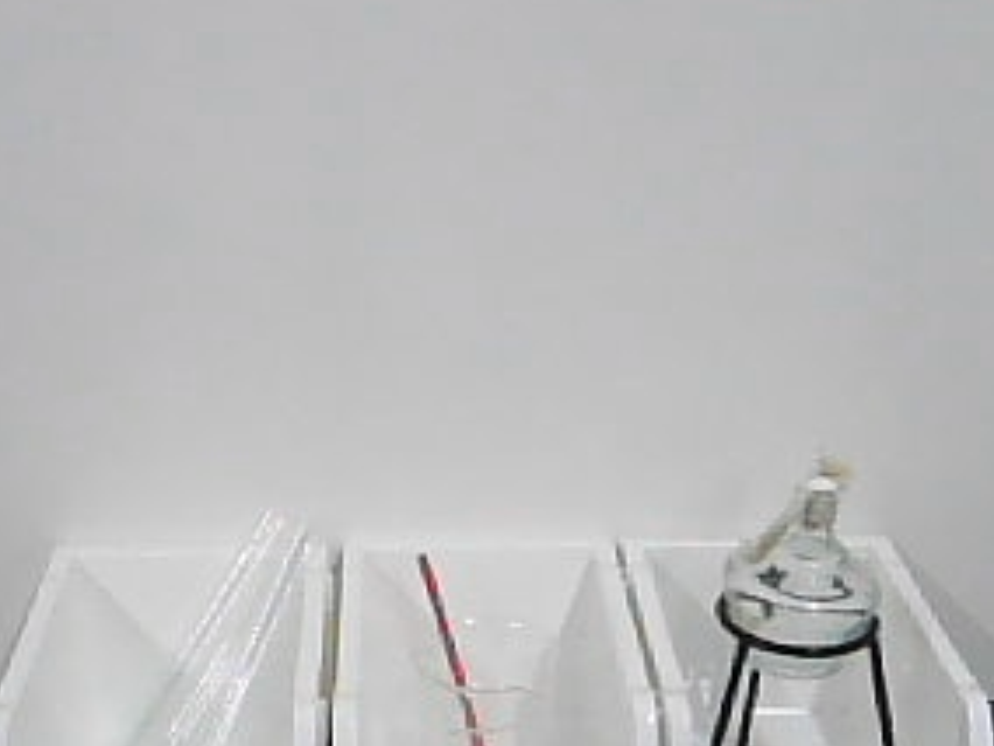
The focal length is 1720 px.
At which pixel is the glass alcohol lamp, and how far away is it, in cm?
(789, 621), 86.1 cm
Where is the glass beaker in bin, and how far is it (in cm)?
(477, 740), 92.3 cm
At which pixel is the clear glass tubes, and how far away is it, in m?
(222, 674), 0.966 m
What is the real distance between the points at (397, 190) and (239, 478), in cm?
18.3
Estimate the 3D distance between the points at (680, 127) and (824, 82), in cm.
7.6
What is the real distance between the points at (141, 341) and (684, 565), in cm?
32.6
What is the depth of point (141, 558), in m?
0.96
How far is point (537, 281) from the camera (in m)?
0.92
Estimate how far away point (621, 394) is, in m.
0.95
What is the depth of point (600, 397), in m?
0.95
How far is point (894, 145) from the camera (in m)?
0.90
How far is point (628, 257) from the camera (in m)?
0.92
